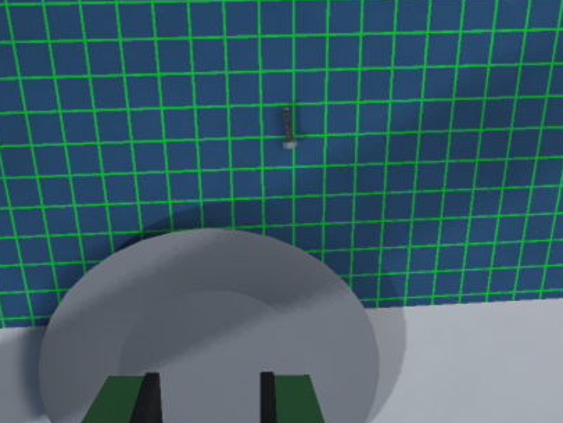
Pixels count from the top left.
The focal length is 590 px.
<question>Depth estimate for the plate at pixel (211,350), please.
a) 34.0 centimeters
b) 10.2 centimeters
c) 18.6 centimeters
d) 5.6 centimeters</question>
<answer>a</answer>
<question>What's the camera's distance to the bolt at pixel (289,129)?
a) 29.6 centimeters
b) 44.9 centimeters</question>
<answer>a</answer>
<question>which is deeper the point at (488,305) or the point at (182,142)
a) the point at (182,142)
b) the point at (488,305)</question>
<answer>b</answer>
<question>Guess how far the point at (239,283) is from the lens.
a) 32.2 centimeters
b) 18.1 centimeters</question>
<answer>a</answer>
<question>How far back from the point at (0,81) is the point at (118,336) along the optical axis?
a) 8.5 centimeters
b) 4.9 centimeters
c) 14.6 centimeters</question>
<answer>b</answer>
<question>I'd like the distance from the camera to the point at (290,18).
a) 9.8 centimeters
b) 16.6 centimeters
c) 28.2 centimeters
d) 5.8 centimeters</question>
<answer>c</answer>
